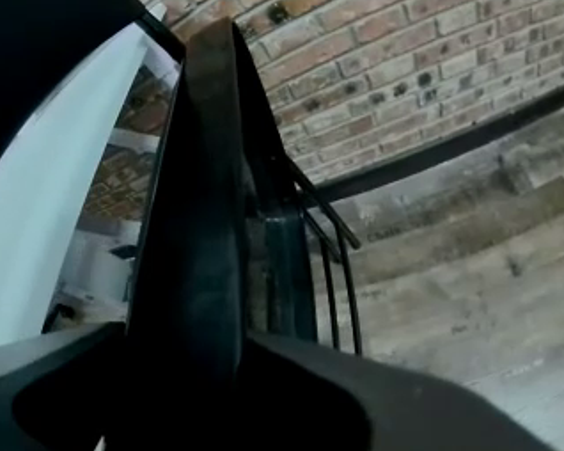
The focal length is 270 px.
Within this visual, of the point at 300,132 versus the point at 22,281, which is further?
the point at 300,132

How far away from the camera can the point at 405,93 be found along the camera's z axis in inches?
24.86

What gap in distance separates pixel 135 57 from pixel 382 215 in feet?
2.560

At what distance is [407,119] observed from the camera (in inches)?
27.74

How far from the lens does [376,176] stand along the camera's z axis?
0.851 metres

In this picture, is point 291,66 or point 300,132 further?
point 300,132

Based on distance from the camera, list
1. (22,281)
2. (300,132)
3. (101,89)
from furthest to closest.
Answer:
(300,132) → (101,89) → (22,281)

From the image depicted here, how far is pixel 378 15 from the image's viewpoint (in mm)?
461

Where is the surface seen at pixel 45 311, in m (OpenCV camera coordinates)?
(-0.103, 0.045, 0.090)

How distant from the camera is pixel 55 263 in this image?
101mm

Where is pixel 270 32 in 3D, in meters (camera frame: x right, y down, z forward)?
(0.003, -0.362, 0.451)

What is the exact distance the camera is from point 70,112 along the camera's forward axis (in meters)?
0.134

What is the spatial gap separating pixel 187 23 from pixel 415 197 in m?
0.763

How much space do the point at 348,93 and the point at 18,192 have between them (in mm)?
656

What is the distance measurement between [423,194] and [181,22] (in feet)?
2.573

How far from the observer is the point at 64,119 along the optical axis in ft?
0.423

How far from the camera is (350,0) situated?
1.404 ft

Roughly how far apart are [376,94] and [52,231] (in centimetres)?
69.7

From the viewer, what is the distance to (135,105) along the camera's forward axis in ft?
1.653

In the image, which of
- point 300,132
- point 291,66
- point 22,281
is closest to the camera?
point 22,281

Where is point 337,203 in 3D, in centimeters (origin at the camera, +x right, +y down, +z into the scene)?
(18.1, -6.9, 91.4)

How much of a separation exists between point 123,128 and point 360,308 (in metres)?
0.769
